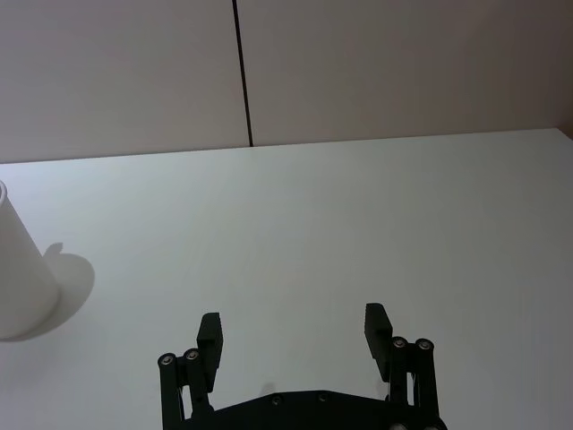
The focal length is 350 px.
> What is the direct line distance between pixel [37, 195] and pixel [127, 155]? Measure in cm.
11.6 cm
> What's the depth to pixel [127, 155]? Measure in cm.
47.4 cm
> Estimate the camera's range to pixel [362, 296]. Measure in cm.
30.2 cm
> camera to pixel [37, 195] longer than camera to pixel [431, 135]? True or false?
false
